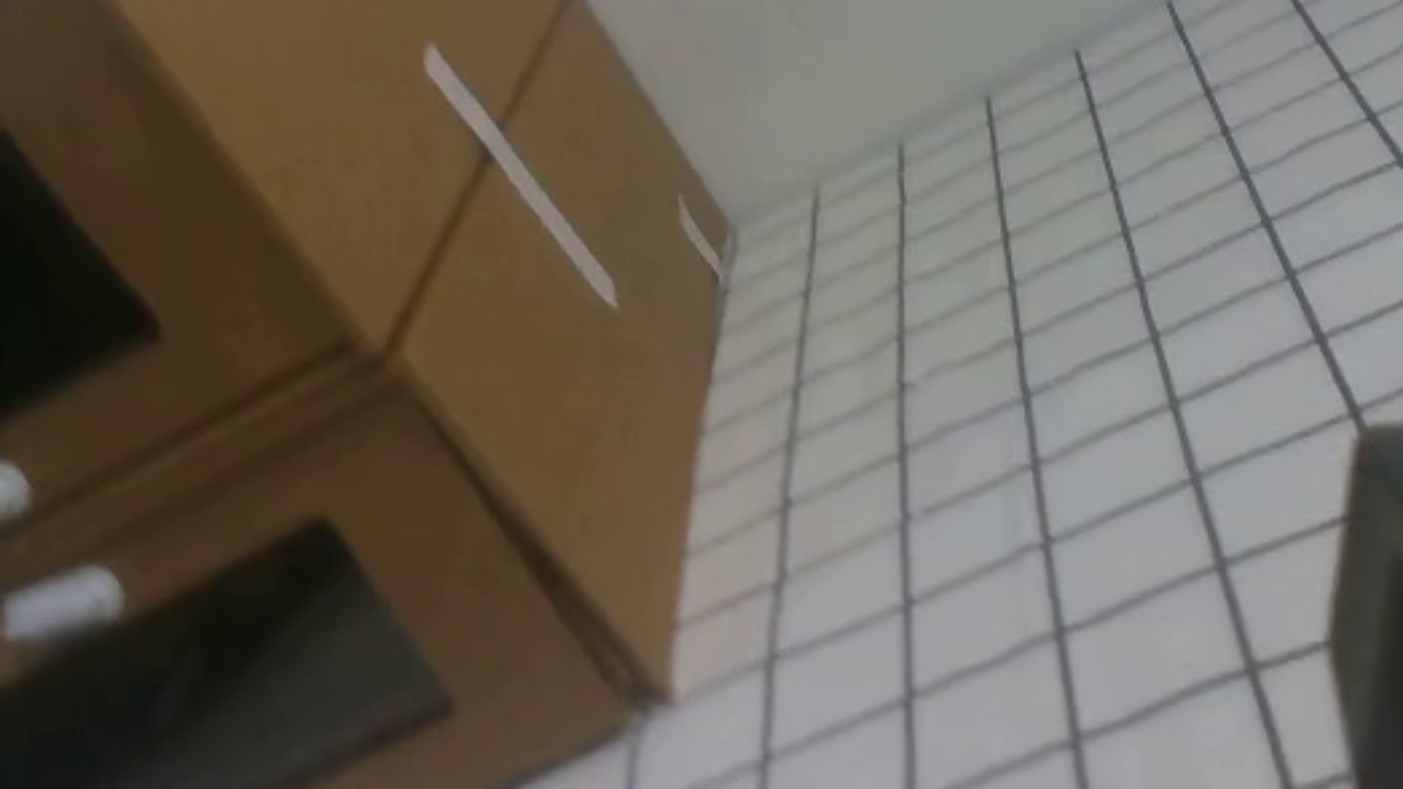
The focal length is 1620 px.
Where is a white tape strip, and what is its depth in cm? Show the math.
Location: (527, 189)
Edge pixels: (427, 55), (618, 304)
Size in the image = sqrt((618 - 427)**2 + (304 - 55)**2) = 314 px
Physical size ~ 12.1 cm
Distance from the camera = focal length * physical size / size in the image = 1620 * 12.1 / 314 = 62.4 cm
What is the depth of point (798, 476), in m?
0.585
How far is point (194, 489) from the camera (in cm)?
46.7
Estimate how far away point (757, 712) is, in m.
0.484
